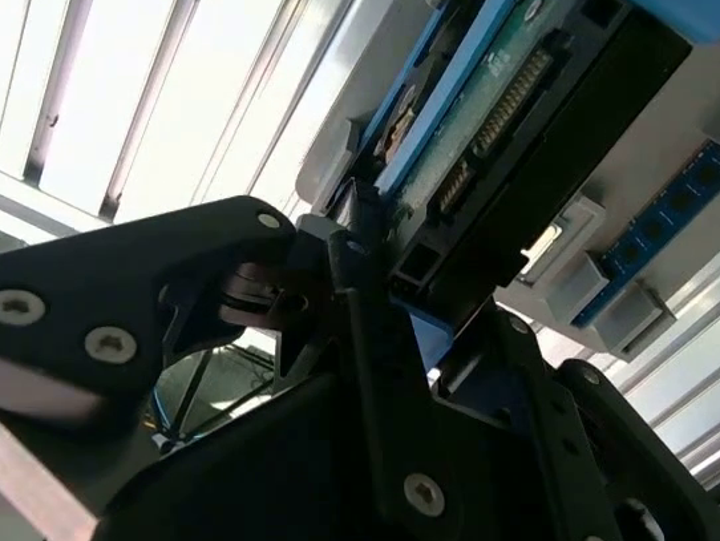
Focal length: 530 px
The depth of the spot at pixel (640, 235) is 0.256 m.
The spot at pixel (55, 174) sits 0.272 m from the camera.
A string stretched from the spot at pixel (250, 210) to the spot at pixel (168, 287) would measure 0.026 m.
Between the spot at pixel (84, 113) and the spot at pixel (250, 210), the one that comes first in depth is the spot at pixel (250, 210).
From the viewpoint of this photo, the spot at pixel (168, 287) is 0.090 m away.
A string stretched from the spot at pixel (435, 449) to the spot at pixel (84, 113) would measure 0.253 m.
From the spot at pixel (104, 430) to the spot at pixel (640, 235) it is 0.259 m.
In camera coordinates, the spot at pixel (104, 430) has a depth of 0.065 m.
